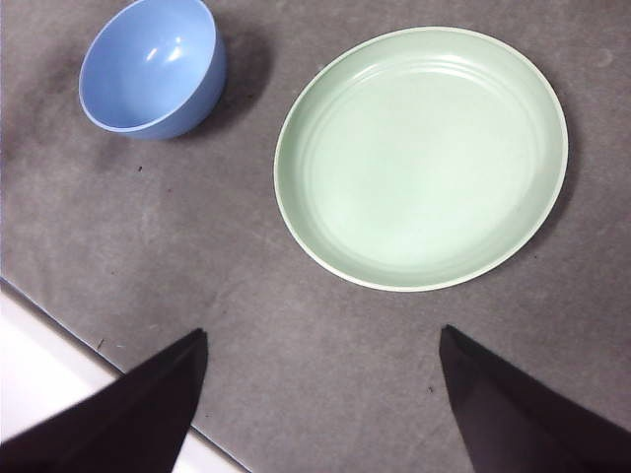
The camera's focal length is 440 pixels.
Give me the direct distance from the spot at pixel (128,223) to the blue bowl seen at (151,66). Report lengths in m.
0.155

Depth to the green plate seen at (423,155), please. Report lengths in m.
0.331

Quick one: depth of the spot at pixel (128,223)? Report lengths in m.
0.397

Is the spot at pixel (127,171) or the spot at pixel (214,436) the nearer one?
spot at pixel (214,436)

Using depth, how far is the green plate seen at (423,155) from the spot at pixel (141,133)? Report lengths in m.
0.223

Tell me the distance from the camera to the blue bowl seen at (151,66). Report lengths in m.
0.430

